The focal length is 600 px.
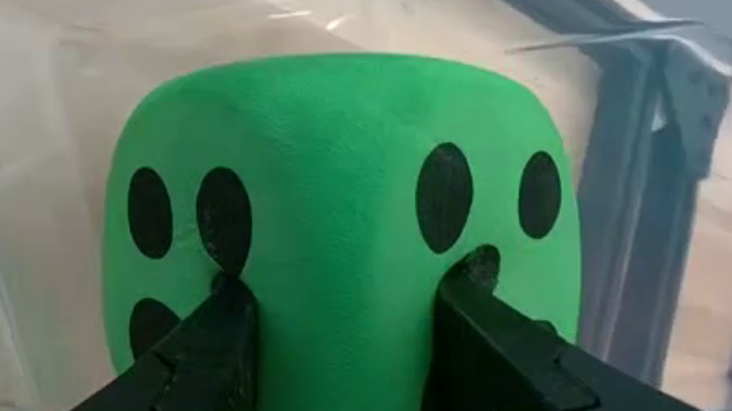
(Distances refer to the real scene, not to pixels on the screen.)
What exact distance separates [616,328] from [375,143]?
29.7cm

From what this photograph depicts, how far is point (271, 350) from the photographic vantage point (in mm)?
87

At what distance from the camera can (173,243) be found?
103 millimetres

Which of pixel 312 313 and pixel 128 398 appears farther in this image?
pixel 312 313

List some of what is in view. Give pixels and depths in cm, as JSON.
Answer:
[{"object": "green die", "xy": [334, 261], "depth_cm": 8.4}]

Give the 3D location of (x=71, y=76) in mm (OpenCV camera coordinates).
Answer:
(-94, -41, 183)

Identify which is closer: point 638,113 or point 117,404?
point 117,404

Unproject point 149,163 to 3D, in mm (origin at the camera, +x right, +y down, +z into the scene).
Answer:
(-39, -8, 106)

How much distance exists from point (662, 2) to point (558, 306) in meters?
0.293

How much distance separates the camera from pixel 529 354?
0.075 m

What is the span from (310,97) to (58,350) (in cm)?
14.7

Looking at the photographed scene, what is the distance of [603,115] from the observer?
32.9 cm

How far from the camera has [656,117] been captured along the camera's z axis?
0.352 m

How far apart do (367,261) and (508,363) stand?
0.90 inches

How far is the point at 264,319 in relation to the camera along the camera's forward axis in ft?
0.288

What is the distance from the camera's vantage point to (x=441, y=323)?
9.3cm

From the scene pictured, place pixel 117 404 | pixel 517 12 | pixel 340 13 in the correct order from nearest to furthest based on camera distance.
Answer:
pixel 117 404, pixel 340 13, pixel 517 12

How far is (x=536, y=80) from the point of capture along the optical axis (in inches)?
11.89
